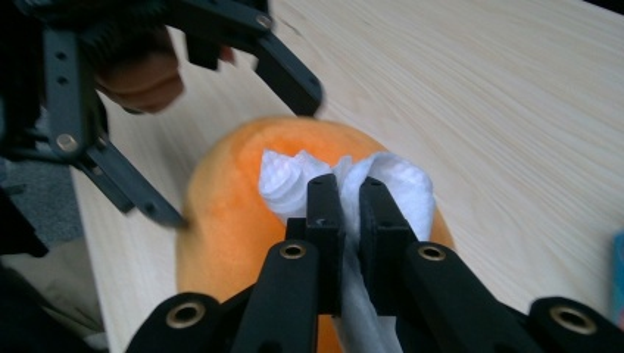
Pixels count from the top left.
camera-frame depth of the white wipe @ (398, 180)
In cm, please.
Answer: around 11.8 centimeters
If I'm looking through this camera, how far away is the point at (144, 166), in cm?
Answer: around 26.0 centimeters
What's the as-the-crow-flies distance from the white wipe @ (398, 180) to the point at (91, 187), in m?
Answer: around 0.241 meters
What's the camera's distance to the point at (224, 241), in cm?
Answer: around 10.0 centimeters
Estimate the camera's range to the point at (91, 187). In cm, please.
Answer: around 24.8 centimeters
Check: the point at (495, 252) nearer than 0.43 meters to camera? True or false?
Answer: true
